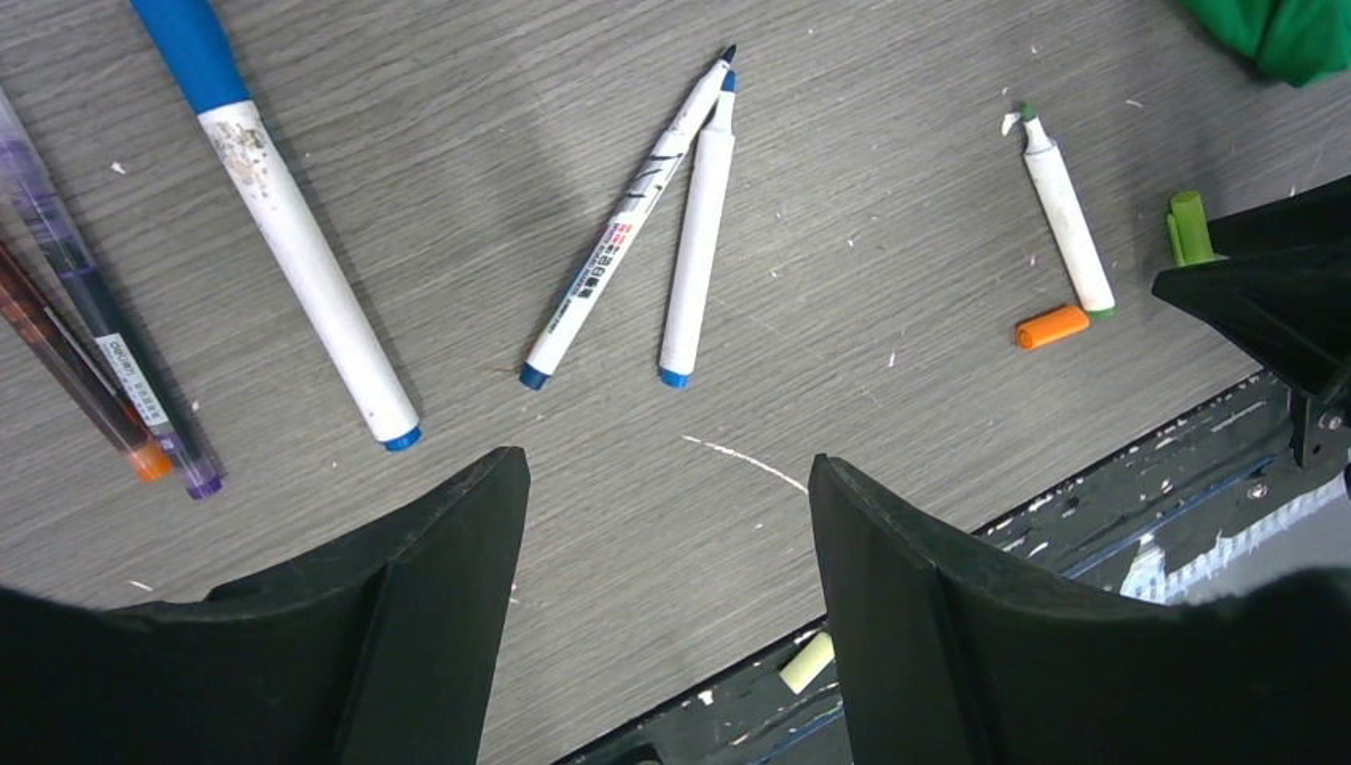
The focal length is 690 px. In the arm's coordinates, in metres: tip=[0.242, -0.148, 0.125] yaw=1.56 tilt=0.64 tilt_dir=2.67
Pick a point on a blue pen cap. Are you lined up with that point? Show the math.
Blue pen cap: pixel (222, 91)
Spot straight below the gripper: (569, 347)
Offset right in the image ≈ -0.093 m
Offset up in the image ≈ 0.082 m
Image right, in the arm's axes = (cos(yaw), sin(yaw)) = (cos(1.56), sin(1.56)) = (0.011, 1.000)
Image up, in the arm's axes = (-sin(yaw), cos(yaw)) = (-1.000, 0.011)
Move = offset right * image right + offset up * image up = -0.093 * (0.011, 1.000) + 0.082 * (-1.000, 0.011) = (-0.083, -0.092) m
Goal = tip + move = (0.242, -0.148) + (-0.083, -0.092) = (0.159, -0.240) m
Length of the move = sqrt((-0.083)^2 + (-0.092)^2) = 0.124 m
Lined up (within 0.02 m)? 0.124 >= 0.02, so no
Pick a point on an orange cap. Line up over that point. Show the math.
Orange cap: pixel (1061, 322)
Spot straight below the gripper: (569, 347)
Offset right in the image ≈ 0.222 m
Offset up in the image ≈ -0.003 m
Image right, in the arm's axes = (cos(yaw), sin(yaw)) = (cos(1.56), sin(1.56)) = (0.011, 1.000)
Image up, in the arm's axes = (-sin(yaw), cos(yaw)) = (-1.000, 0.011)
Move = offset right * image right + offset up * image up = 0.222 * (0.011, 1.000) + (-0.003) * (-1.000, 0.011) = (0.005, 0.222) m
Goal = tip + move = (0.242, -0.148) + (0.005, 0.222) = (0.247, 0.074) m
Length of the move = sqrt(0.005^2 + 0.222^2) = 0.222 m
Lined up before moving (within 0.02 m)? 0.222 >= 0.02, so no
